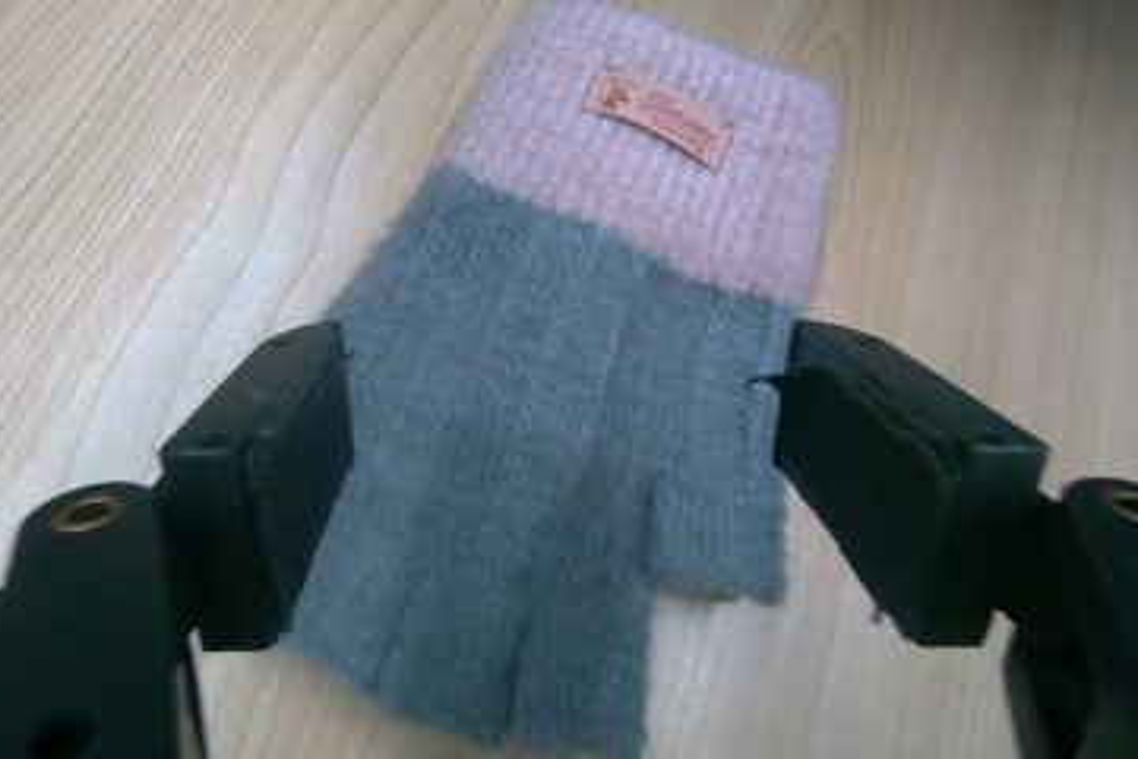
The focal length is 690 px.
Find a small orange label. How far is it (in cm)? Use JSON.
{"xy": [659, 115], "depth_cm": 14.4}
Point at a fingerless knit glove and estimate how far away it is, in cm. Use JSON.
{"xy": [592, 460], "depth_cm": 13.9}
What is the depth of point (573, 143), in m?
0.141
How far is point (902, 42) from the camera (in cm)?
21.5
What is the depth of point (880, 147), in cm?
19.9
